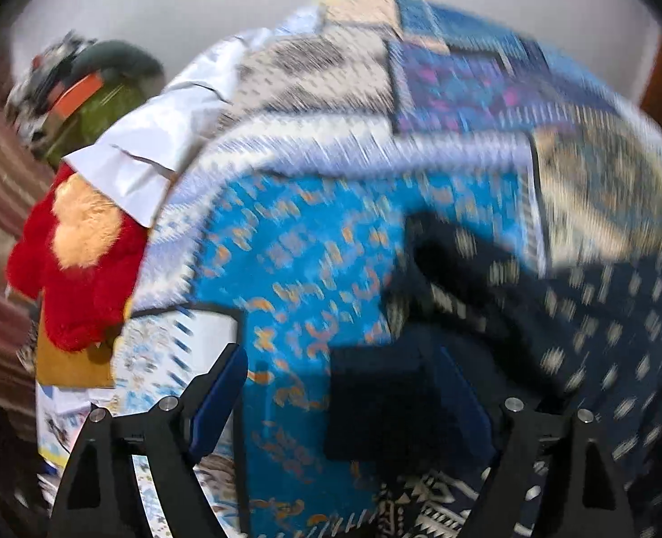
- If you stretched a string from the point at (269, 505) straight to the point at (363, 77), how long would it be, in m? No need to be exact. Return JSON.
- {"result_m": 0.42}
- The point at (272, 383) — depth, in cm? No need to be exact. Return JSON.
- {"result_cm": 15}
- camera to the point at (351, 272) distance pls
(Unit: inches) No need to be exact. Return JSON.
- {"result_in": 7}
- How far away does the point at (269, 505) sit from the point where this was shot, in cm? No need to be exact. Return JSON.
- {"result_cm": 11}
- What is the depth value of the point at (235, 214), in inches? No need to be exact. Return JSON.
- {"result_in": 8}
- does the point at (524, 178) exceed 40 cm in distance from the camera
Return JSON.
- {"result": false}
